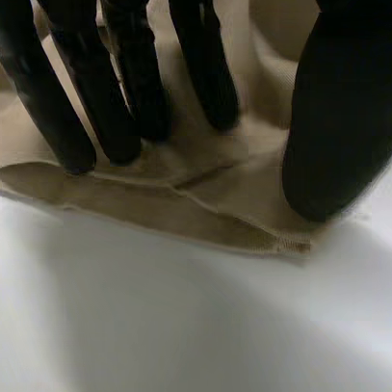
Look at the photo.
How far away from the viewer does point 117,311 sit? It's about 14.3 centimetres away.
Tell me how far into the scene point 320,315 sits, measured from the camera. The camera is 13.3 centimetres from point 320,315.
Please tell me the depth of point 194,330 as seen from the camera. Close to 13.4 centimetres.
